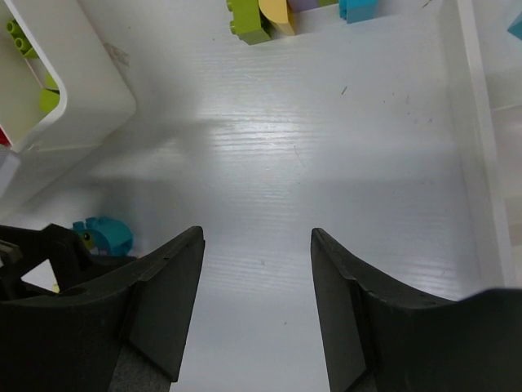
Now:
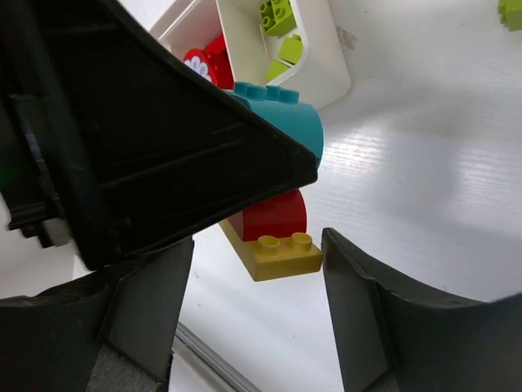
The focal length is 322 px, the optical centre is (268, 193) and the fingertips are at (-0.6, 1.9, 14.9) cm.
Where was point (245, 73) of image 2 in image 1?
[14, 110]
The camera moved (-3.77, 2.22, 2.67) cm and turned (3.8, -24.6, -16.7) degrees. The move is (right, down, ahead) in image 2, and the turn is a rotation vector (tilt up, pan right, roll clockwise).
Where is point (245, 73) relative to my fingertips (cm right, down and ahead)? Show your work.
In image 1: (14, 110)
Lens distortion: too large to triangulate
Depth ≈ 30.5 cm
Right of the camera ≈ -2.1 cm
Down from the camera ≈ -11.5 cm
From the fingertips = (right, down, depth) - fingertips = (-2.1, -11.5, 30.5) - (-0.6, 1.9, 14.9) = (-1.5, -13.4, 15.6) cm
Between the fingers? no
